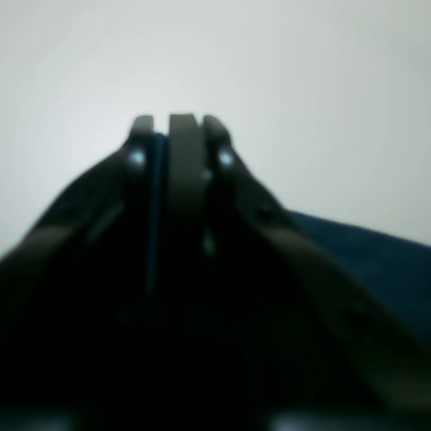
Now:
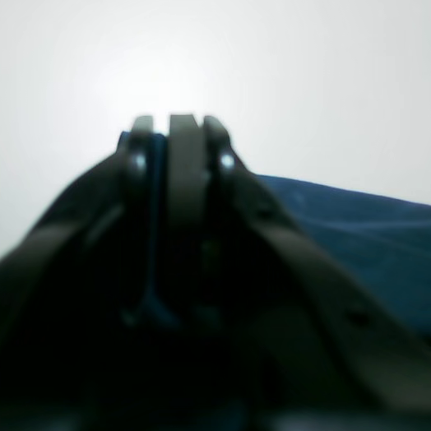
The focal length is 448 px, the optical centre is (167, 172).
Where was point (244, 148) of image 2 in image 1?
hidden
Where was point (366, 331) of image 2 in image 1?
on the gripper
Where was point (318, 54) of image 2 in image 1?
[249, 132]
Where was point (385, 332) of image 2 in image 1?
on the gripper
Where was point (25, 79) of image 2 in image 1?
out of view
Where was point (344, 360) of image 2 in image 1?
on the gripper
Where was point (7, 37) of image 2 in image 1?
out of view
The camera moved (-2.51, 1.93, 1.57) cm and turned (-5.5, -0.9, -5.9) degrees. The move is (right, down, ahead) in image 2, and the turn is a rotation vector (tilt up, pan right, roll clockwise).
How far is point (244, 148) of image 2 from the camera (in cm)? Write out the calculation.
Same point in image 1: hidden, so can't triangulate
Depth by eye ~ 20.7 cm
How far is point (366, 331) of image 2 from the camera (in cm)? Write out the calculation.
Same point in image 1: it moves with the camera, so can't triangulate
Depth by eye ~ 6.0 cm
